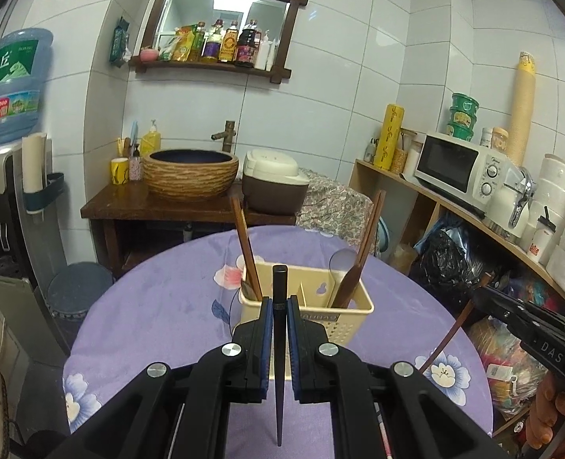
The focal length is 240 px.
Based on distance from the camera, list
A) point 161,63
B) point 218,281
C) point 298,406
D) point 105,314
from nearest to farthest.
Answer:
point 298,406 → point 105,314 → point 218,281 → point 161,63

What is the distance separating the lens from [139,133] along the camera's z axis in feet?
3.165

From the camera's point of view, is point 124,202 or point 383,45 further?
point 383,45

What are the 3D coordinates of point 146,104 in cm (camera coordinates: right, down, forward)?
(-64.6, -60.9, 91.2)

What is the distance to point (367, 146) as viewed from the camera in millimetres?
1333

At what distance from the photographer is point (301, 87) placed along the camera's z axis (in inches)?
42.81

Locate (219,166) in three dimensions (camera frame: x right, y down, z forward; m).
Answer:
(-0.213, -0.214, 0.782)

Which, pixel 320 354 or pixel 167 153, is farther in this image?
pixel 167 153

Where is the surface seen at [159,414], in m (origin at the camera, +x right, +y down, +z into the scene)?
(-0.035, 0.053, 0.048)

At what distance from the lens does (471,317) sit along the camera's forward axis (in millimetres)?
637

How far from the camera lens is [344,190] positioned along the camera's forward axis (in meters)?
0.894

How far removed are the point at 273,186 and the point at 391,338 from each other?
56.0 cm

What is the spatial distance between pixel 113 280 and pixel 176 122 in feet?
2.511

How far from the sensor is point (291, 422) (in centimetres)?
23.4

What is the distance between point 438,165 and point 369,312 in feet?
3.189

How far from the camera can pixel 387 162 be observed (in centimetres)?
116.6

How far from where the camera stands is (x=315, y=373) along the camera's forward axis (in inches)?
2.67

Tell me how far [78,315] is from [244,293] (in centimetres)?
69.9

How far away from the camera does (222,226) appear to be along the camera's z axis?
953 mm

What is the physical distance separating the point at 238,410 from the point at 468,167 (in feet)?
3.472

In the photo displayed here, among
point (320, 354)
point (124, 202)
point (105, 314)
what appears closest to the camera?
point (320, 354)

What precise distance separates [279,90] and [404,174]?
0.737m

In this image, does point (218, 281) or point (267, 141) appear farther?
point (267, 141)
